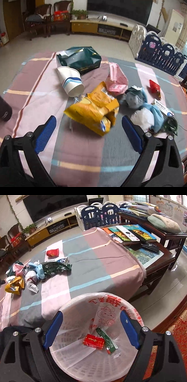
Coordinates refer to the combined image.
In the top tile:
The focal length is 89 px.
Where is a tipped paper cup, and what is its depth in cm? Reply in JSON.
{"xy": [70, 82], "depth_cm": 23.5}
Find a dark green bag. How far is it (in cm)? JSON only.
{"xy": [79, 60], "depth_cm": 28.9}
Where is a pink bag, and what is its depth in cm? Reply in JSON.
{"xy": [116, 80], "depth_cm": 21.6}
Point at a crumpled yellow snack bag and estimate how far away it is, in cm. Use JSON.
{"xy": [95, 110], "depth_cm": 16.3}
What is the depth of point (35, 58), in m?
0.391
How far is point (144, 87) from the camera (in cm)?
32.4
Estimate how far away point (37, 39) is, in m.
1.773
